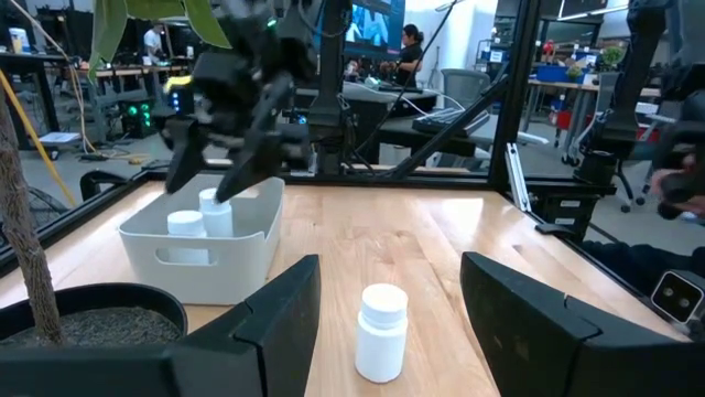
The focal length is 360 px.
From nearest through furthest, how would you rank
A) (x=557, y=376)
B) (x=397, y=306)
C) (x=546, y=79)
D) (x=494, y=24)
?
(x=557, y=376)
(x=397, y=306)
(x=494, y=24)
(x=546, y=79)

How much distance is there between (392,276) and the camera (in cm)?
45.1

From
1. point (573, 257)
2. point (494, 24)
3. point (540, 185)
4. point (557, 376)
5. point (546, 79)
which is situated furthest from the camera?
point (546, 79)

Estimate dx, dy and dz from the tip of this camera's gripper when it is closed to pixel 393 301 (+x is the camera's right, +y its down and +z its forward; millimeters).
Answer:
(20, 59, 173)

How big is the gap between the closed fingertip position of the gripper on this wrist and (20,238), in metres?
0.153

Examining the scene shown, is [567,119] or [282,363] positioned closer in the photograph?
[282,363]

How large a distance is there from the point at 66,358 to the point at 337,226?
537 millimetres

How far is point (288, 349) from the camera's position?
72 millimetres

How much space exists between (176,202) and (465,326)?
0.378m

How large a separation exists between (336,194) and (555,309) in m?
0.643

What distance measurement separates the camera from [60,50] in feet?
11.481

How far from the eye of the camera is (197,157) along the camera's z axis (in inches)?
15.87

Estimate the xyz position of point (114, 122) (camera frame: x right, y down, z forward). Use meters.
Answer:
(-2.738, -0.912, 4.006)

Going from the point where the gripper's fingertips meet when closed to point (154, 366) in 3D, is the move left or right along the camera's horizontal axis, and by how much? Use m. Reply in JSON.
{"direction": "left", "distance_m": 0.030}

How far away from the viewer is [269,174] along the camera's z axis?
39.6cm

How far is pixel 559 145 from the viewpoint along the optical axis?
4.067m

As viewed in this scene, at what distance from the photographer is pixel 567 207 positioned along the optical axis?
0.817 m

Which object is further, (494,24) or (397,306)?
(494,24)

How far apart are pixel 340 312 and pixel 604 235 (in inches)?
111.48

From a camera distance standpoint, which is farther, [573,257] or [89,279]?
[573,257]

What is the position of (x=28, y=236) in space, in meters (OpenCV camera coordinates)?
(-0.137, 0.014, 0.148)

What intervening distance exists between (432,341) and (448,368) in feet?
0.113

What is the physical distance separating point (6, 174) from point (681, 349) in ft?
0.650

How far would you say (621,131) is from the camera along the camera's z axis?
729 mm

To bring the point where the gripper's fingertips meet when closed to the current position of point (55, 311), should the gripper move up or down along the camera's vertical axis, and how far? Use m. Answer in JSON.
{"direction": "down", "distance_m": 0.031}

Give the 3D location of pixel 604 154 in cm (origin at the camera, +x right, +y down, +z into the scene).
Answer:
(55.1, -10.7, 78.2)

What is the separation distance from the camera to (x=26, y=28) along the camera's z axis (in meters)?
3.450
